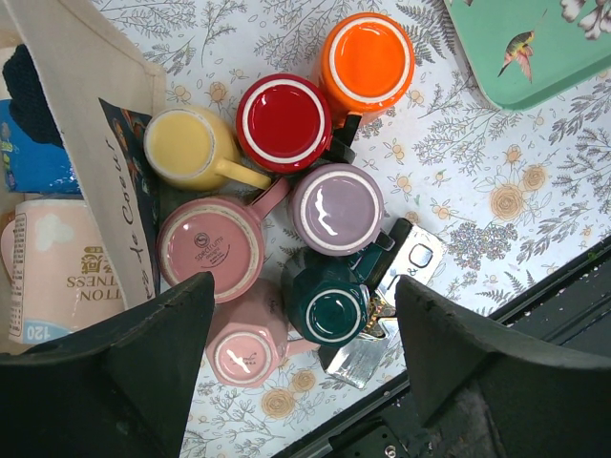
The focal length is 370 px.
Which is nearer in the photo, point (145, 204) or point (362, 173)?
point (145, 204)

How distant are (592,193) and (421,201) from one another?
211 millimetres

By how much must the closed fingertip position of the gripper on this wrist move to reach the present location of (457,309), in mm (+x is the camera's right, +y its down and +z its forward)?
(43, 2, -48)

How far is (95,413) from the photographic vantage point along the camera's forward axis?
2.66 inches

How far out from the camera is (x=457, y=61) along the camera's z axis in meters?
0.404

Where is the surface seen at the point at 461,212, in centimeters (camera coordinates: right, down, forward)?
(17.8, -2.3, 42.8)

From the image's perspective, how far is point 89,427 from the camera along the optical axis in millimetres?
67

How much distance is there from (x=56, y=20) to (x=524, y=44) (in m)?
0.436

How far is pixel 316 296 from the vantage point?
0.309 metres

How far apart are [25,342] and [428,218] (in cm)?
38.8

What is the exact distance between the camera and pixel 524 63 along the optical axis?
15.99 inches

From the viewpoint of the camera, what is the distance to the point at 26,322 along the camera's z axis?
0.856 feet

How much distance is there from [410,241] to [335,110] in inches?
6.03

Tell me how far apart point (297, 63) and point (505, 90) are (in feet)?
0.760

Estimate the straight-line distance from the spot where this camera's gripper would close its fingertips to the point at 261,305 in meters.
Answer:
0.200

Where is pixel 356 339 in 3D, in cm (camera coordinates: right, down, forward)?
(5.3, 11.3, 39.5)

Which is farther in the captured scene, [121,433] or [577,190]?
[577,190]

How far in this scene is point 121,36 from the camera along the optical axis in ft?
0.929

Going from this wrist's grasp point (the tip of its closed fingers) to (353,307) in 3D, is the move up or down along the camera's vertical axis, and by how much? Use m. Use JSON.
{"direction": "down", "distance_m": 0.044}

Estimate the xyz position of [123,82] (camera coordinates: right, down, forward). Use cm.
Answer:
(-14.6, -12.0, 29.5)

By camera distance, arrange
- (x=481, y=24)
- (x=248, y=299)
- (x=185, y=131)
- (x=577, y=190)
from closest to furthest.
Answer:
(x=185, y=131), (x=248, y=299), (x=481, y=24), (x=577, y=190)

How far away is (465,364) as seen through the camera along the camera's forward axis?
82 mm

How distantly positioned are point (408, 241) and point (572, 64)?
276 millimetres

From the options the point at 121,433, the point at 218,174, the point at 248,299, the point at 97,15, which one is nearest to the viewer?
the point at 121,433

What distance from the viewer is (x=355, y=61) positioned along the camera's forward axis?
315 millimetres

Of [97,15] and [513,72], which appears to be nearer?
[97,15]

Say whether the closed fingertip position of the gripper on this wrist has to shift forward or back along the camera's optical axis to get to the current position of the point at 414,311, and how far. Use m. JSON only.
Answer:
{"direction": "back", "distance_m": 0.029}
